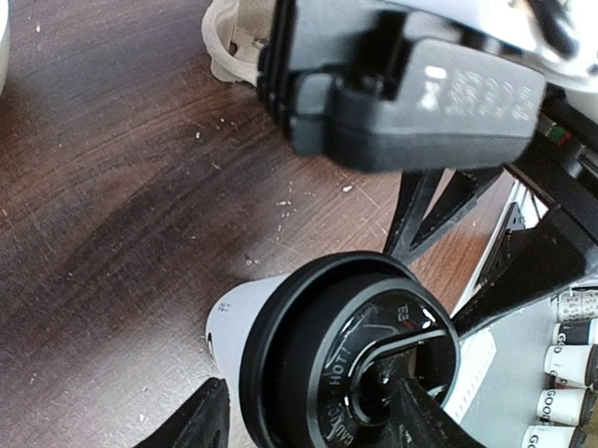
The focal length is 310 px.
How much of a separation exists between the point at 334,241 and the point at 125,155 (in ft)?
0.523

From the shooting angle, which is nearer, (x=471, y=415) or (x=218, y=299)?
(x=218, y=299)

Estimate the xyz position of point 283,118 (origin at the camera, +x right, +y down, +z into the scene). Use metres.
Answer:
(-0.003, -0.016, 0.042)

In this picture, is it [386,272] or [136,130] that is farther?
[136,130]

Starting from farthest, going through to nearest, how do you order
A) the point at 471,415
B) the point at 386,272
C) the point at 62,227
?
the point at 471,415 → the point at 62,227 → the point at 386,272

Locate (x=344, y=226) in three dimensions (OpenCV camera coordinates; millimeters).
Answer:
(29, -5, 247)

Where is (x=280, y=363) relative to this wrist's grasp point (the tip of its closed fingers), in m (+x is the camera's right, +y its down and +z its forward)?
(-0.009, -0.015, -0.008)

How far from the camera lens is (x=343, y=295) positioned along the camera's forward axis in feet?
0.298

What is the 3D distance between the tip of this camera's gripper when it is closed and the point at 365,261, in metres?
0.050

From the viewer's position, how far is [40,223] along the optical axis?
13.3 centimetres

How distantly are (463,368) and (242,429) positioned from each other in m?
0.266

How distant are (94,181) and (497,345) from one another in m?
0.485

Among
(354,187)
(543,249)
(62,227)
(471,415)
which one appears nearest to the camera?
(543,249)

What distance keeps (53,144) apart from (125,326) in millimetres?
117

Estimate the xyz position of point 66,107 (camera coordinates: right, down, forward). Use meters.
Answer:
(-0.149, -0.078, 0.145)

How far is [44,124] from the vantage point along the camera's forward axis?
0.448 feet

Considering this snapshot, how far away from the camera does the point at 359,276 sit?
102 millimetres

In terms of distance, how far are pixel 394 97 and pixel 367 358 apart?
79 mm

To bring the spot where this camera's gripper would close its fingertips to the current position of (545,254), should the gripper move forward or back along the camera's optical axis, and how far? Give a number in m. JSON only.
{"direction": "back", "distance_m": 0.019}

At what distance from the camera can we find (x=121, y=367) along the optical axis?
0.148 metres

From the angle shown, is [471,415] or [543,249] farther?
[471,415]

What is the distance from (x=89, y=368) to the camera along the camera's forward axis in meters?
0.137

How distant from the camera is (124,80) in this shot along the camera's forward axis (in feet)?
0.547

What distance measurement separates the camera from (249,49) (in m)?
0.216

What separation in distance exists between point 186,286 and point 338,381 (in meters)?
0.123

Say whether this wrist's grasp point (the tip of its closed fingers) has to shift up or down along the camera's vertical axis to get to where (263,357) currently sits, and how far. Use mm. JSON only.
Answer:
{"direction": "up", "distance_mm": 18}

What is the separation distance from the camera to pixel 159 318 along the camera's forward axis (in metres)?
0.165
